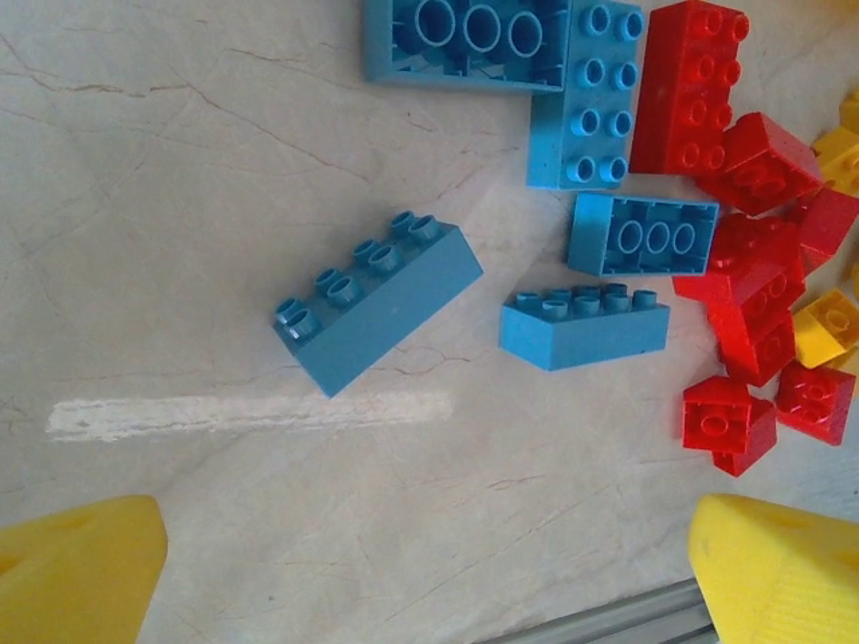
Prompt: A sideways reach starts at the blue lego @ 363,309 and ends at the red lego @ 771,168. Which image direction is that, left or right?
1: left 2: right
Response: 2: right

Prompt: Scanning upward from the bottom edge of the image, which of the red lego @ 771,168 or the blue lego @ 363,309 do you hit last?
1: the red lego 2: the blue lego
Response: 1: the red lego

Prompt: Stretching a string straight from the camera to each, which of the blue lego @ 363,309 or the red lego @ 771,168 needs less string?
1: the blue lego 2: the red lego
Response: 1: the blue lego

Prompt: Taking the gripper as zero, is the red lego @ 771,168's sideways error toward the camera's left or right?
1: left 2: right
Response: 2: right

Prompt: In 'the blue lego @ 363,309 is ___ the camera than the red lego @ 771,168', which phrase, farther from or closer to, would make the sentence wrong?
1: farther from 2: closer to
Response: 1: farther from

Prompt: Would shifting the blue brick @ 624,235 a little to the left in the picture bring it closer to the blue lego @ 363,309 there?
1: yes 2: no
Response: 1: yes

